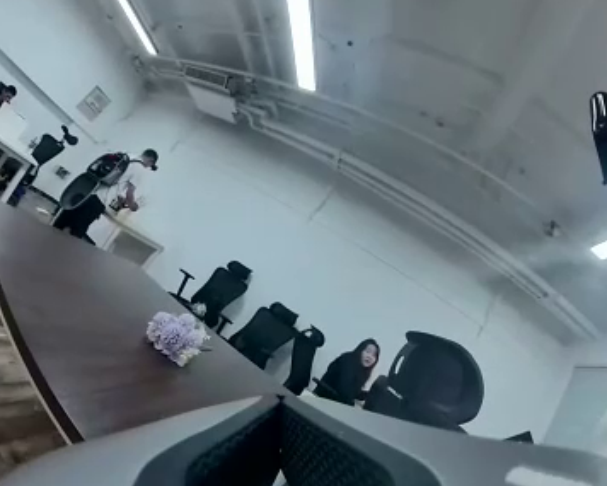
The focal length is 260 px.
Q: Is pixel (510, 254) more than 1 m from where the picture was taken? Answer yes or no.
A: yes
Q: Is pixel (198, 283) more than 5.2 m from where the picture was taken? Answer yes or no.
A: no
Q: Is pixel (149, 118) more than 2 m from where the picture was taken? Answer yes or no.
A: yes
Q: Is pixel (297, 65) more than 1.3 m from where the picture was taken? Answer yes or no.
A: yes
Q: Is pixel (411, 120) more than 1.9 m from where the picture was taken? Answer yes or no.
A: yes
